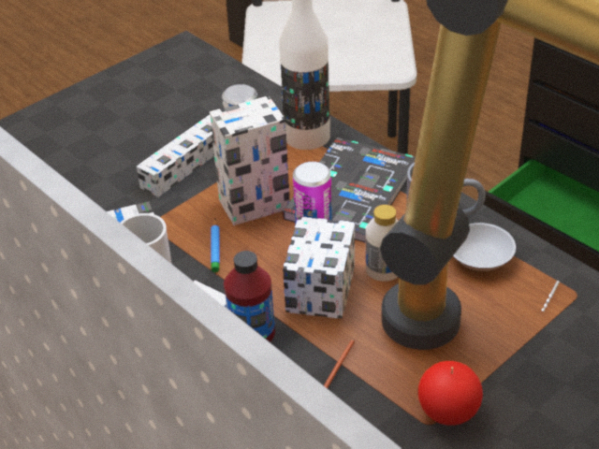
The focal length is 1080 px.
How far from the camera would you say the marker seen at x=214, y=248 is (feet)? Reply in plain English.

The marker seen at x=214, y=248 sits 5 ft from the camera.

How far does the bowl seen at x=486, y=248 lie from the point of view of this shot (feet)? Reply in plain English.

The depth of the bowl seen at x=486, y=248 is 5 ft.

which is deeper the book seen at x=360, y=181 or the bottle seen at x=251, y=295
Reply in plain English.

Between the book seen at x=360, y=181 and the bottle seen at x=251, y=295, the one lying at greater depth is the book.

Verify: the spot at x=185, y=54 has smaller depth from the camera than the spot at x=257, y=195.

no

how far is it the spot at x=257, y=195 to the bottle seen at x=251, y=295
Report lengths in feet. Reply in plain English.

The distance of the spot at x=257, y=195 from the bottle seen at x=251, y=295 is about 1 ft.

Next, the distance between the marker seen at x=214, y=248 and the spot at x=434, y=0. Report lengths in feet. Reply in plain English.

The marker seen at x=214, y=248 and the spot at x=434, y=0 sit about 2 ft from each other.

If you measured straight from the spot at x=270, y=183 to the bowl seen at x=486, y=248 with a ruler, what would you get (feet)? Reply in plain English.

Between the spot at x=270, y=183 and the bowl seen at x=486, y=248, the distance is 1 ft.

